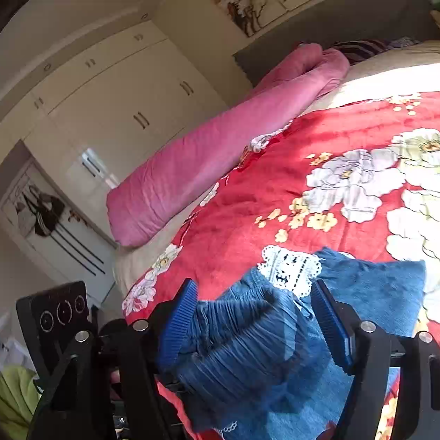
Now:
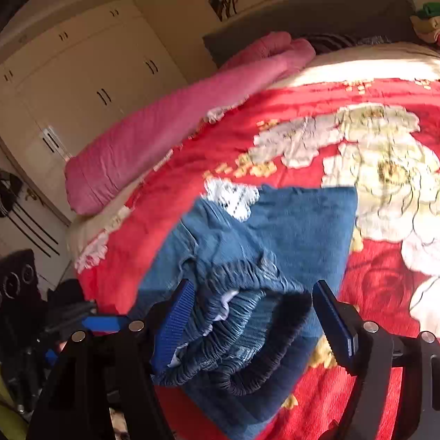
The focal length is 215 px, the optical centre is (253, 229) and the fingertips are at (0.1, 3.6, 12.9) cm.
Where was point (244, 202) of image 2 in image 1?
[304, 276]
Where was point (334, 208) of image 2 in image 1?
[401, 291]
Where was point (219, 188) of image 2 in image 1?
[277, 257]
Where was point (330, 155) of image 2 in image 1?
[394, 206]
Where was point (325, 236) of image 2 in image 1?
[391, 321]
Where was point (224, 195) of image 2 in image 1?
[283, 267]
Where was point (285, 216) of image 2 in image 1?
[349, 296]
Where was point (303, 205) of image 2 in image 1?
[369, 285]
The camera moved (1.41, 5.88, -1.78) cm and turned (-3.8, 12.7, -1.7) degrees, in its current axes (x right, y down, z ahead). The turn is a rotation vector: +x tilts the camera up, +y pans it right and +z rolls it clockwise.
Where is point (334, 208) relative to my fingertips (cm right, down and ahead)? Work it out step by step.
Match in image 1: (401, 291)
Lens distortion: too large to triangulate
Depth ≈ 16.6 cm
Right of the camera ≈ 6.6 cm
Down from the camera ≈ -1.7 cm
Offset = (right, down, depth) − fingertips = (6.6, -1.7, 16.6) − (0.1, 3.6, 12.9) = (6.5, -5.3, 3.7) cm
Would the fingertips close on that exact spot? no
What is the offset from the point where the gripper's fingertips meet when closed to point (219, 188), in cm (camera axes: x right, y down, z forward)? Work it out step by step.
Match in image 1: (277, 257)
Lens distortion: small
Corrected for the turn = (277, 257) rotated by (3.8, -12.7, 1.7) degrees = (229, 243)
Disparity in y = 243 − 188 = 55 px
Pixels from centre = 243 − 229 = 14 px
Depth = (focal length × move down − pixels from centre × move ahead) ÷ disparity = (215 × 5.88 − 14 × (-1.78)) ÷ 55 = (1264.2 − (-24.92)) ÷ 55 = 1289.12 ÷ 55 = 23.4 cm
Right of the camera = (x − centre x) × depth ÷ focal length = (219 − 253) × 23.4 ÷ 215 = -3.7 cm
Down from the camera = (y − centre y) × depth ÷ focal length = (188 − 229) × 23.4 ÷ 215 = -4.5 cm
Offset = (right, down, depth) − fingertips = (-3.7, -4.5, 23.4) − (0.1, 3.6, 12.9) = (-3.8, -8.1, 10.5) cm
Would the fingertips close on that exact spot? no
